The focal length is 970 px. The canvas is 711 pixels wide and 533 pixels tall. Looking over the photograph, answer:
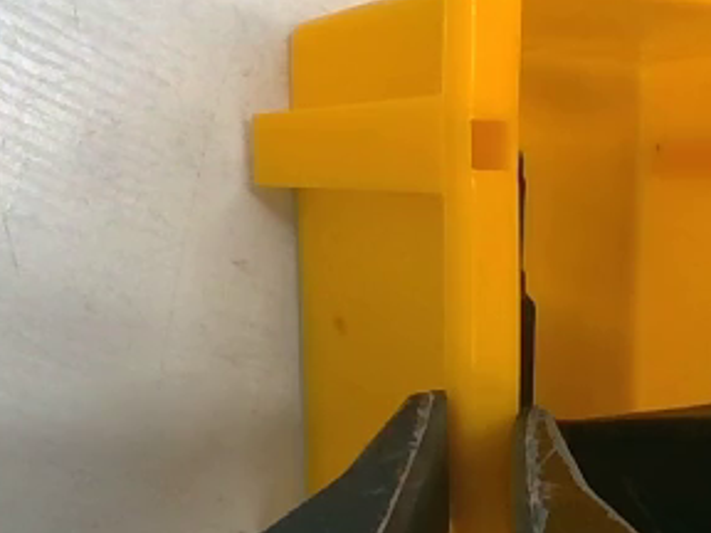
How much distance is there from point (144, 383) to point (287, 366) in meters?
0.03

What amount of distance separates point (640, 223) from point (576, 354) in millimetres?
38

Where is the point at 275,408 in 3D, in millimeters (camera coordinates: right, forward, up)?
(-16, 209, -30)

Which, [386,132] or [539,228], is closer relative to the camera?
[386,132]

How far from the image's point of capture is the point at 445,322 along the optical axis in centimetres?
13.9

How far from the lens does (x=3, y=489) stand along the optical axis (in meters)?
0.18

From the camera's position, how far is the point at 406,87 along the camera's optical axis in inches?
6.28

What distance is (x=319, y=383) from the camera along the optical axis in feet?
0.67

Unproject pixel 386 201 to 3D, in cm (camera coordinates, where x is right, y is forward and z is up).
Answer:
(0.6, 16.7, 1.1)

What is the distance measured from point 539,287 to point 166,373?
0.09 metres

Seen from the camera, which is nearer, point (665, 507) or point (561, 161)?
point (665, 507)

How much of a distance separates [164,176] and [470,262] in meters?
0.08

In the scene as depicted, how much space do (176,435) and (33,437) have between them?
26 mm

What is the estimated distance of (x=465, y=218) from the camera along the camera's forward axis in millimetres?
134

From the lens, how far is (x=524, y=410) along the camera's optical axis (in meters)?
0.14

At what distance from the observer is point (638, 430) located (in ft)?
0.57

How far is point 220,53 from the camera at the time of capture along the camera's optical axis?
198 millimetres

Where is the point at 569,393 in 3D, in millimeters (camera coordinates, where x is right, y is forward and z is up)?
(54, 242, -32)

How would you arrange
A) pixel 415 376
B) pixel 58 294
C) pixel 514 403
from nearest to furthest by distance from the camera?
pixel 514 403 → pixel 415 376 → pixel 58 294

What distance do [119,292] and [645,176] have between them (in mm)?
132

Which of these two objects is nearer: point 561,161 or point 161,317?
point 161,317

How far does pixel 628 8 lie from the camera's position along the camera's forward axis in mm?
164

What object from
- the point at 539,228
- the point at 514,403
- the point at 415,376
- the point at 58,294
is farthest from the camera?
the point at 539,228
